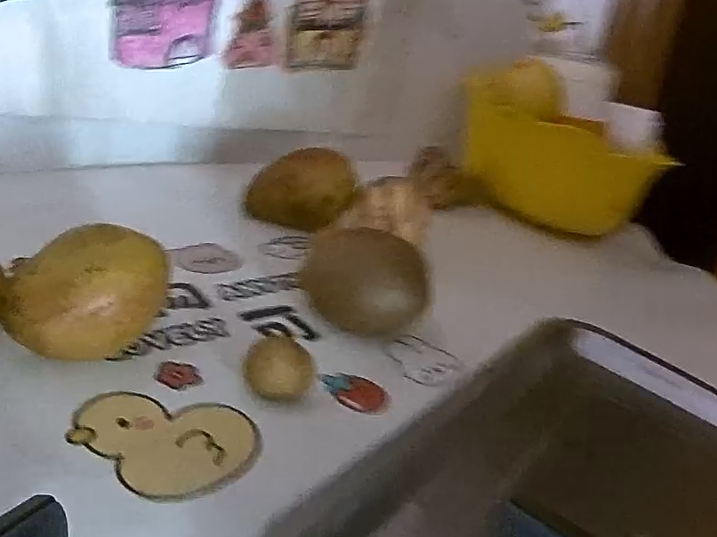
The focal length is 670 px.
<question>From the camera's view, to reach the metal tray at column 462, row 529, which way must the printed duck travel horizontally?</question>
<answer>right</answer>
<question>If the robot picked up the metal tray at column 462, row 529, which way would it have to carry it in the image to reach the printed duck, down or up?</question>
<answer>up</answer>
